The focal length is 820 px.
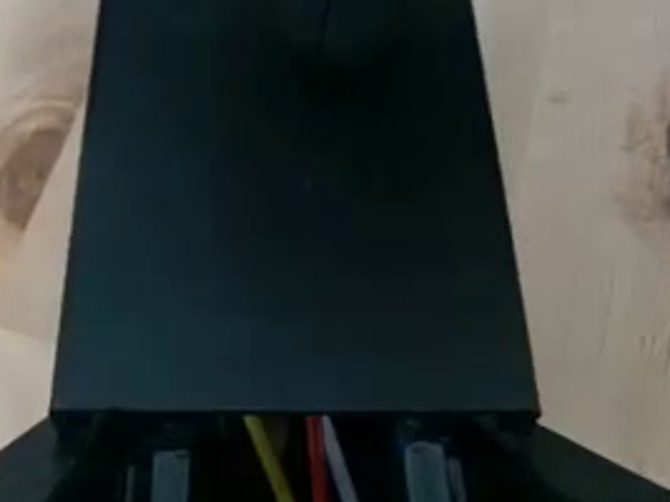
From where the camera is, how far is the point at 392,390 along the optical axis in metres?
0.090

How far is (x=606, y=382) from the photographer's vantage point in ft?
0.444

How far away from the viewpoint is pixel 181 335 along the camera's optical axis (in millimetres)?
89

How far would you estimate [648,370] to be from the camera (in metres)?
0.137

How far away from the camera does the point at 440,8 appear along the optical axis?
4.49 inches

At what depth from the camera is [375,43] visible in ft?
0.362

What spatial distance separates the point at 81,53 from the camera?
168mm

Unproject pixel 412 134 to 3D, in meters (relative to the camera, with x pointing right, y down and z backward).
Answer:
(0.009, -0.014, -0.104)

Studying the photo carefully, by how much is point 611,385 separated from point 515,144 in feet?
0.158

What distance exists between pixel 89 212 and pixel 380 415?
0.041 metres

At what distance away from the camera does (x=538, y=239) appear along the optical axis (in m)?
0.148

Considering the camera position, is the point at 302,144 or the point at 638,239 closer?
the point at 302,144

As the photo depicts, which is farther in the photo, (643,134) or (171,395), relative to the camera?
(643,134)

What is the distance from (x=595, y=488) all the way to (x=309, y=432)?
0.040 meters

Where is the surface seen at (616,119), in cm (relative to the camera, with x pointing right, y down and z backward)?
(5.2, -2.4, -16.2)

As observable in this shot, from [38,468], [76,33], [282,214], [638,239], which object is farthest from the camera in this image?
[76,33]

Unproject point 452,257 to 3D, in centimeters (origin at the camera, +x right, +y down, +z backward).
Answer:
(1.3, 0.1, -9.8)

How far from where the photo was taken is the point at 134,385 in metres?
0.086

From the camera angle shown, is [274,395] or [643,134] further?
[643,134]

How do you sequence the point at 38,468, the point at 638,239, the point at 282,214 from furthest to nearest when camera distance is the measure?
the point at 638,239 → the point at 282,214 → the point at 38,468

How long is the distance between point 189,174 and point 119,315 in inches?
0.78

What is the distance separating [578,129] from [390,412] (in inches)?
3.56
